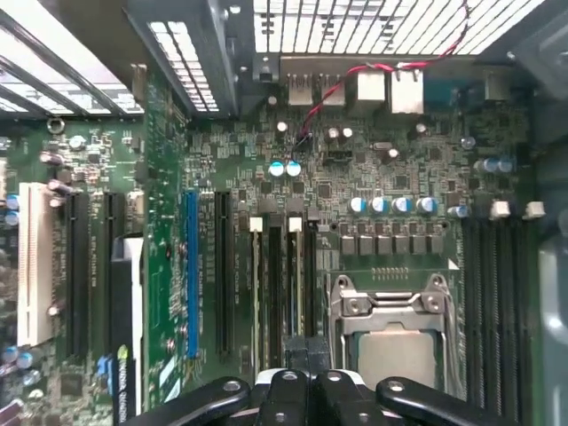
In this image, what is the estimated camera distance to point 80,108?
0.613 feet

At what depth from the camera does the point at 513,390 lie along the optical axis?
8.00 inches

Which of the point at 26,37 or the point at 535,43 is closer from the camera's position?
the point at 26,37

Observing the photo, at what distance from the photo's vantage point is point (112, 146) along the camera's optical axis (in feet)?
0.661

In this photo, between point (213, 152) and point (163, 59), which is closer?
point (163, 59)

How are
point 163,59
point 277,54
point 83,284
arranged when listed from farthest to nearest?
point 83,284 > point 277,54 > point 163,59

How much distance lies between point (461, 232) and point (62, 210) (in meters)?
0.231

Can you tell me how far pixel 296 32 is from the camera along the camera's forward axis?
14.9 cm

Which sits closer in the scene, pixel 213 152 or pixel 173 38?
pixel 173 38

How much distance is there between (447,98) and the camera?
0.206 meters

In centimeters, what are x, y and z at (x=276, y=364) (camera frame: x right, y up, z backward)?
(-0.3, -8.2, -19.7)

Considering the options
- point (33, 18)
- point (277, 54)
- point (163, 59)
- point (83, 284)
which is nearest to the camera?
point (33, 18)

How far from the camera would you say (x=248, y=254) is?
202mm

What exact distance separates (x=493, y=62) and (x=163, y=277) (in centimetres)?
19.2

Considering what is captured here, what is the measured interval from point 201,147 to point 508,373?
223 mm

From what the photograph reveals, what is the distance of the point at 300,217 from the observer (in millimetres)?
188

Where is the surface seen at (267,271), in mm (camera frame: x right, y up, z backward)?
(-8, -30, -200)

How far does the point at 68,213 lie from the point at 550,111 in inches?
10.80

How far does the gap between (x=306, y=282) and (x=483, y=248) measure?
0.107 m

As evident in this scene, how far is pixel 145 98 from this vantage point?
0.438 feet

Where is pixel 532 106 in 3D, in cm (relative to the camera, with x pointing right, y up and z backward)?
(15.2, 6.7, -21.1)

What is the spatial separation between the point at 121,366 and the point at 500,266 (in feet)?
0.675

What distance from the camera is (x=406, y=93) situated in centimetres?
17.9
